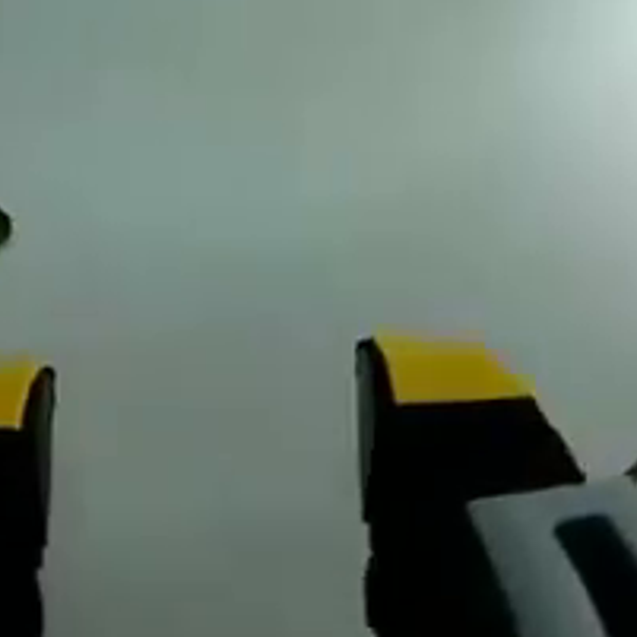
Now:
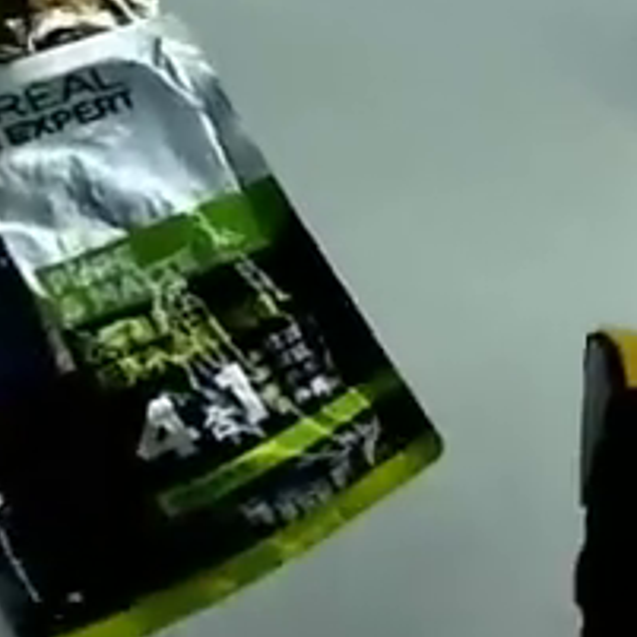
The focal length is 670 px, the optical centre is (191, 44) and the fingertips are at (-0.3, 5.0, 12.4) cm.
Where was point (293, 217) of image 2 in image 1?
out of view
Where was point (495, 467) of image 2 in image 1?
[78, 246]
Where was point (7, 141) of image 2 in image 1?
out of view
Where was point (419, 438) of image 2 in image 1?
out of view
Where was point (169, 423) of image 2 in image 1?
out of view
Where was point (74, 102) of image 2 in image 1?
out of view
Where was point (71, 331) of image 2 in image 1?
out of view
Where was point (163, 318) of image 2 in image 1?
out of view
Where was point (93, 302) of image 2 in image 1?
out of view
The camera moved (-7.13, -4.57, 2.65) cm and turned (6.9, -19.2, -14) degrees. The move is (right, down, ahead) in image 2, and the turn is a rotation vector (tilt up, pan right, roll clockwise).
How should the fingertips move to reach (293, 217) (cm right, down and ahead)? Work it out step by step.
Match in image 1: out of view, so can't triangulate
Depth ~ 18.6 cm
Right of the camera = (x - centre x) * depth / focal length = (293 - 191) * 18.6 / 670 = 2.8 cm
Down from the camera = (y - centre y) * depth / focal length = (217 - 44) * 18.6 / 670 = 4.8 cm
Offset = (right, down, depth) - fingertips = (2.8, 4.8, 18.6) - (-0.3, 5.0, 12.4) = (3.1, -0.2, 6.2) cm
Between the fingers? no
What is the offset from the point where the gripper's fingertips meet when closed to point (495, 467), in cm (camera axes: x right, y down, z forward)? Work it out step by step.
Match in image 1: (78, 246)
Lens distortion: too large to triangulate
Depth ~ 14.8 cm
Right of the camera ~ 8.7 cm
Down from the camera ~ 12.0 cm
Offset = (right, down, depth) - fingertips = (8.7, 12.0, 14.8) - (-0.3, 5.0, 12.4) = (9.0, 7.0, 2.4) cm
Between the fingers? no
